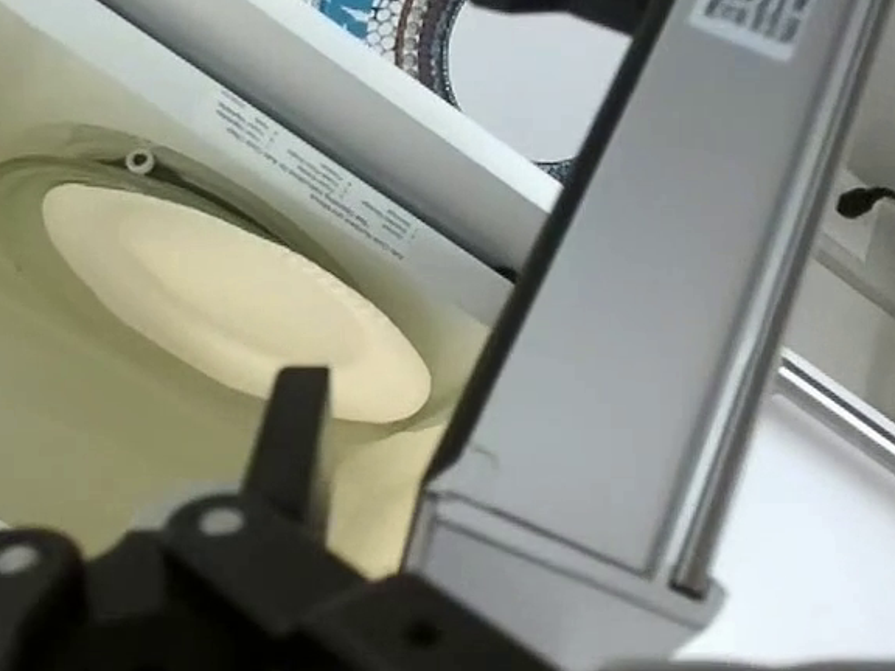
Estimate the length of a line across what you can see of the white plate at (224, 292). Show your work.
Real size: about 22.8 cm
Opposite edges: (41, 209), (424, 401)
Apparent size = sqrt((424 - 41)^2 + (401 - 209)^2) = 428 px
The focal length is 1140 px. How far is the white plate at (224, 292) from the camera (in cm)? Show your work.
Depth = focal length * real size / apparent size = 1140 * 22.8 / 428 = 60.7 cm
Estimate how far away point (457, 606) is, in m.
0.096
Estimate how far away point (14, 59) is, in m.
0.545
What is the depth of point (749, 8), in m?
0.174
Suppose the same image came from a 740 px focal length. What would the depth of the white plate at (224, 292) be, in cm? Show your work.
Depth = focal length * real size / apparent size = 740 * 22.8 / 428 = 39.4 cm
